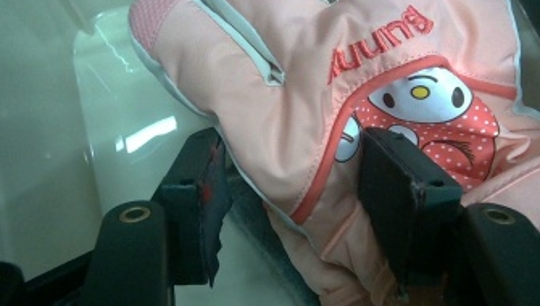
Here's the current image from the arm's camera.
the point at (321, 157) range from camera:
0.091 m.
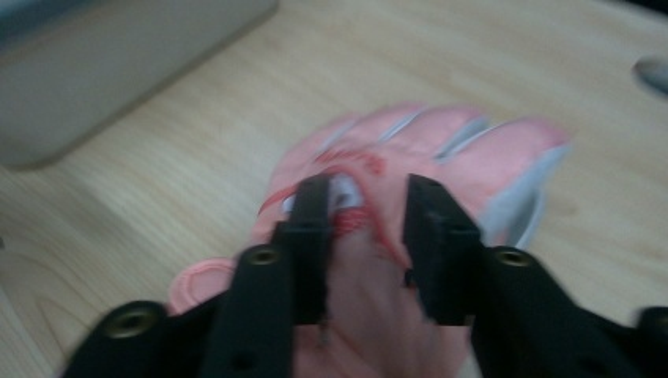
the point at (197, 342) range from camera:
0.062 m.
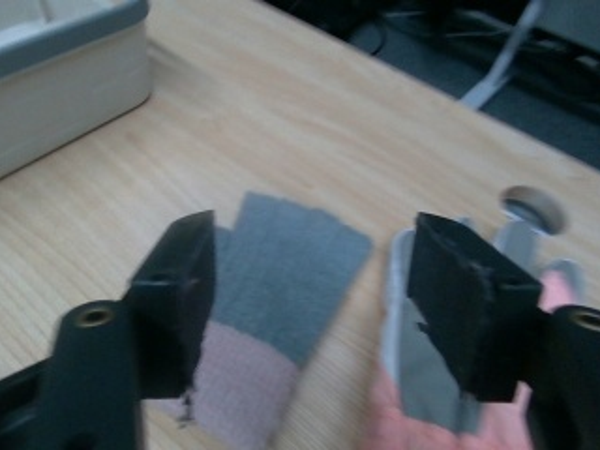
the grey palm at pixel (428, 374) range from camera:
0.198 m.
